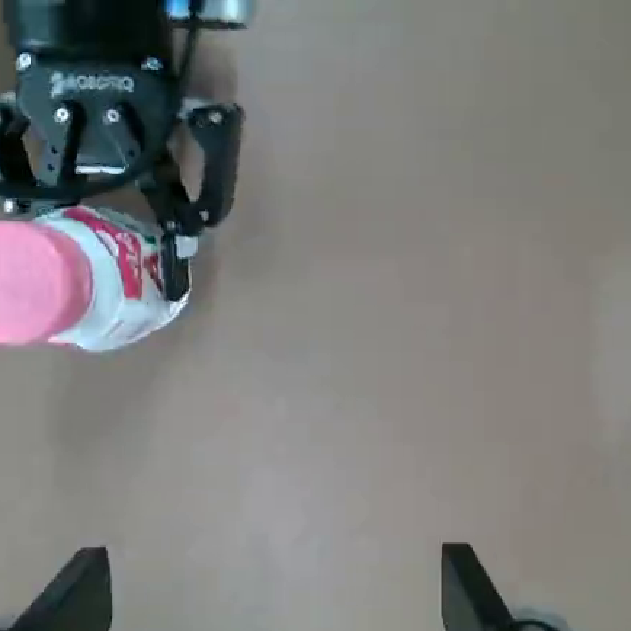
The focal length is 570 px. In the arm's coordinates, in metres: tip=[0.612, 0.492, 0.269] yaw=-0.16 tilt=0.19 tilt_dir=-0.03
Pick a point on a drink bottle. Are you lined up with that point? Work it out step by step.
Drink bottle: pixel (121, 281)
Going straight down, the gripper lands at: (234, 396)
Offset right in the picture ≈ -0.055 m
Offset up in the picture ≈ 0.077 m
Picture right, in the arm's axes = (cos(yaw), sin(yaw)) = (cos(-0.16), sin(-0.16)) = (0.987, -0.159)
Picture up, in the arm's axes = (-sin(yaw), cos(yaw)) = (0.159, 0.987)
Move = offset right × picture right + offset up × picture up = -0.055 × (0.987, -0.159) + 0.077 × (0.159, 0.987) = (-0.042, 0.085) m
Target = tip + move = (0.612, 0.492) + (-0.042, 0.085) = (0.570, 0.577) m
Distance to move = √((-0.042)² + 0.085²) = 0.095 m
Lined up (within 0.02 m)? 0.095 ≥ 0.02, so no
